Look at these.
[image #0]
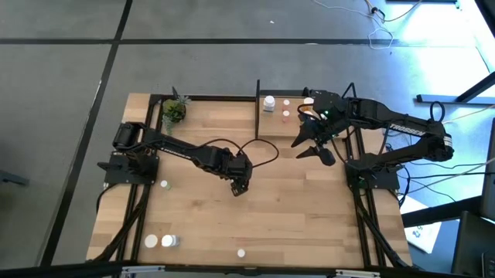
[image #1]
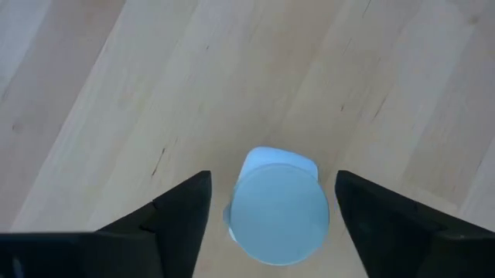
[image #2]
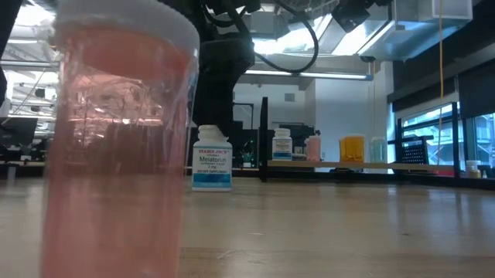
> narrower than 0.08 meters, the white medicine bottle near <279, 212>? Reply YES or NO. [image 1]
YES.
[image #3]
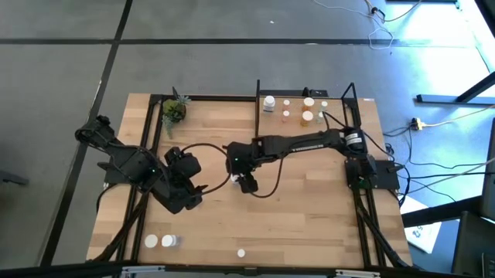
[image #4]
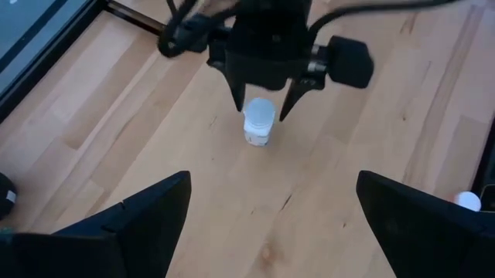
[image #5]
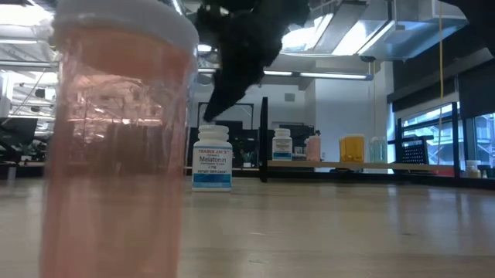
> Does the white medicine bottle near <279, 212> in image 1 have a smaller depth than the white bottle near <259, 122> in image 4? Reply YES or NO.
YES.
